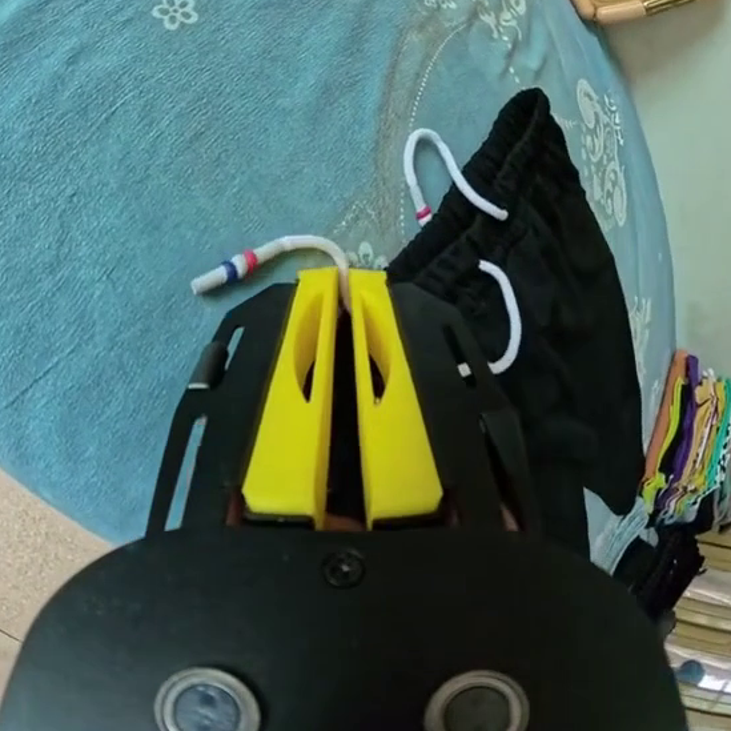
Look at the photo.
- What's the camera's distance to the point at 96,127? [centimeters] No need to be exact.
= 11
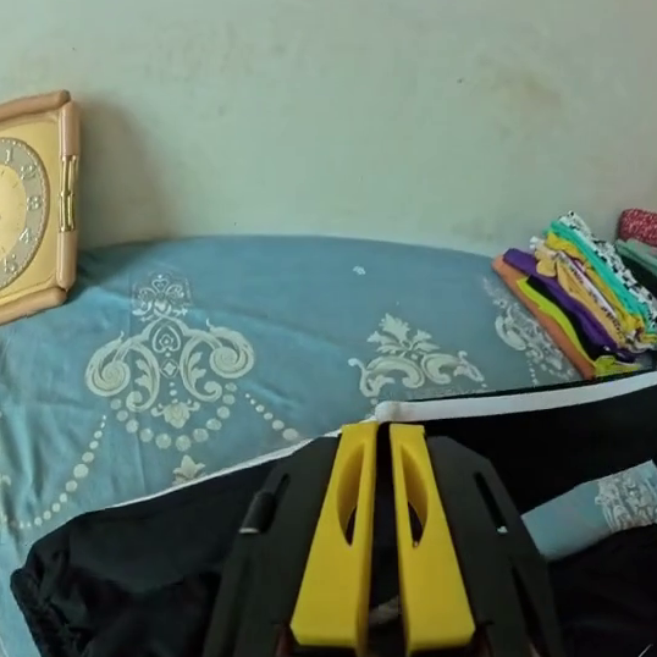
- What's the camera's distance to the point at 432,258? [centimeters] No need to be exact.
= 86
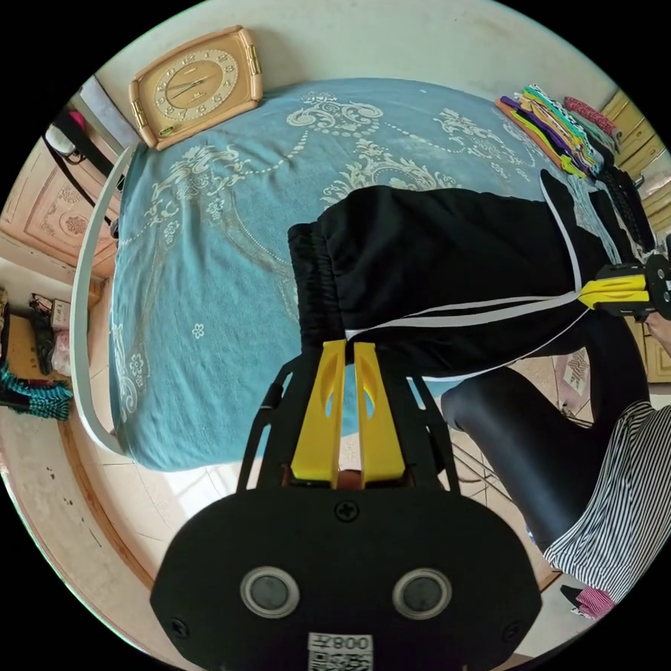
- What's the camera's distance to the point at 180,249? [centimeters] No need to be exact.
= 31
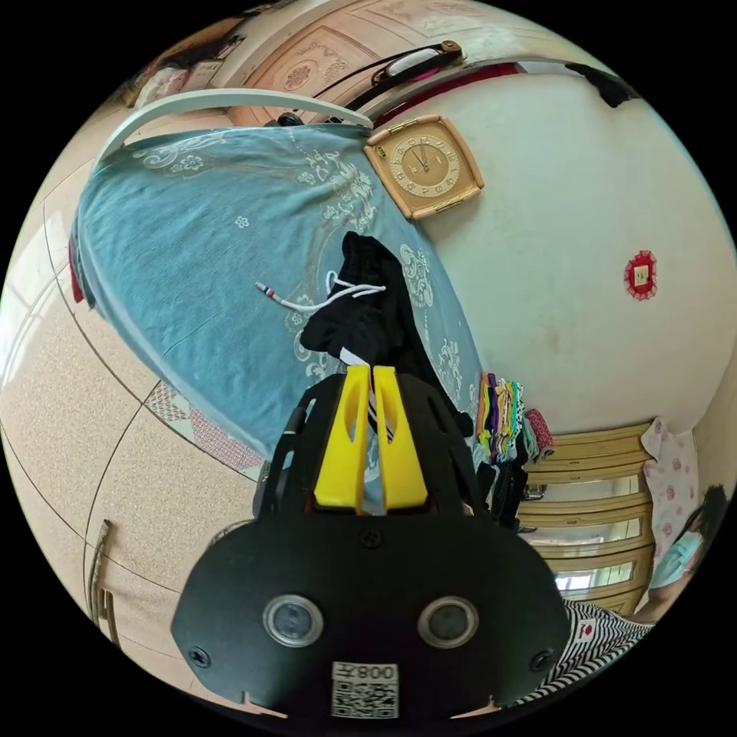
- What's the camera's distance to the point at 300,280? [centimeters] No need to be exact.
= 33
